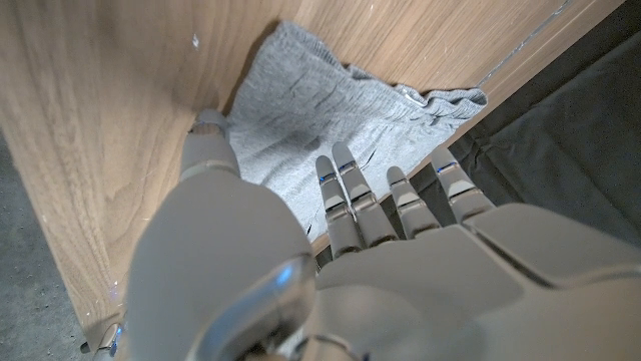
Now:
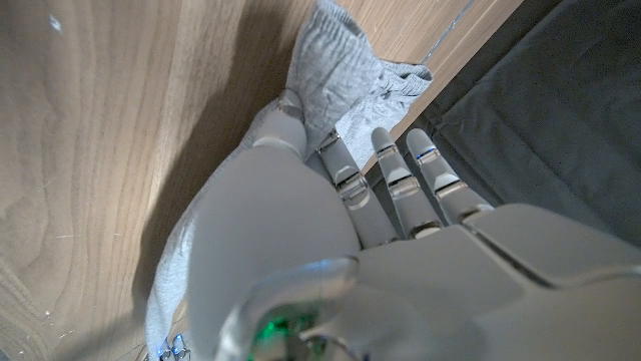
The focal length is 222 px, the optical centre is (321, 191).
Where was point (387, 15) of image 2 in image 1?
[459, 36]
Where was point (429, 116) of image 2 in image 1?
[475, 137]
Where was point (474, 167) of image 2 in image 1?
[522, 195]
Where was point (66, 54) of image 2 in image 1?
[194, 67]
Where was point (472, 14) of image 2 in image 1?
[542, 36]
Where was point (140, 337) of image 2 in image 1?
hidden
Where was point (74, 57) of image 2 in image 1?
[199, 69]
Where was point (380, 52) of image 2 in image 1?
[443, 72]
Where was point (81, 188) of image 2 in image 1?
[171, 179]
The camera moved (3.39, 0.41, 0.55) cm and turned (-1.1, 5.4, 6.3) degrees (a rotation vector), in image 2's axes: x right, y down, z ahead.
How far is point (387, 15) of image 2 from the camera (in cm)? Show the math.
Match in image 1: (459, 36)
Lens distortion: small, but non-square pixels can throw off triangulation
Depth by eye ≈ 22.4 cm
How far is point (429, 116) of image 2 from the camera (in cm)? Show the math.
Match in image 1: (475, 137)
Lens distortion: small, but non-square pixels can throw off triangulation
Depth by eye ≈ 60.0 cm
